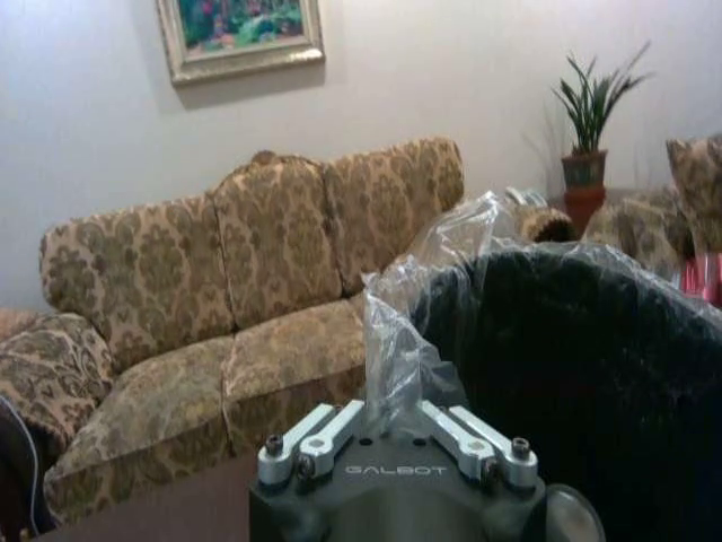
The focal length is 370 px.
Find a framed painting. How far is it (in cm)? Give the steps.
Position in the image: (217, 38)
Endpoints: (165, 42), (320, 23)
Size in the image = √((320 − 165)² + (42 − 23)²) = 156 px
Real size ≈ 78.2 cm
Depth = focal length × real size ÷ size in the image = 370 × 78.2 ÷ 156 = 185.5 cm
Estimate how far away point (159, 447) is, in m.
1.160
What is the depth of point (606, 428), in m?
0.308
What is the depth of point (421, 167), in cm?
193.5
